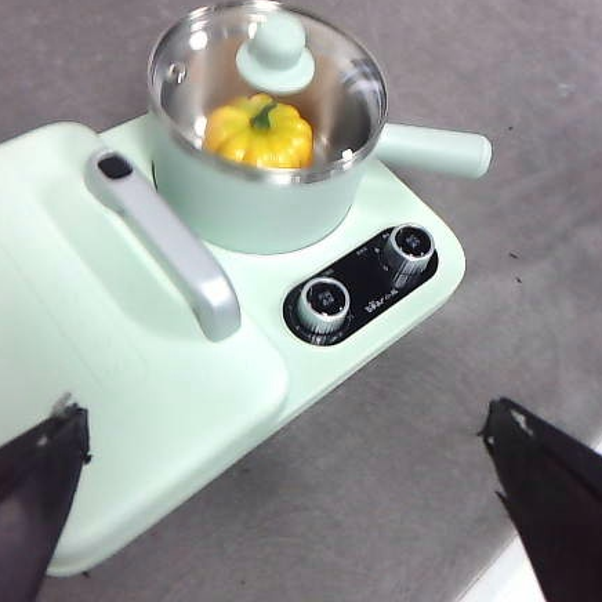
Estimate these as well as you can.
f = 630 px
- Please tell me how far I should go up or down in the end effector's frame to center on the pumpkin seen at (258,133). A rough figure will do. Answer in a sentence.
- Nudge it 1 centimetre up.
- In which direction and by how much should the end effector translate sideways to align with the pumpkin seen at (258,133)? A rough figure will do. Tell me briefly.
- 2 centimetres to the left, approximately.
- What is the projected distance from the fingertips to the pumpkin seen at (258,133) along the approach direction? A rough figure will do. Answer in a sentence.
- That'd be 33 centimetres.
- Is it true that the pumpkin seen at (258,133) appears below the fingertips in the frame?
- No.
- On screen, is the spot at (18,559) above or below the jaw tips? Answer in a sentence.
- The spot at (18,559) appears below the jaw tips in the photo.
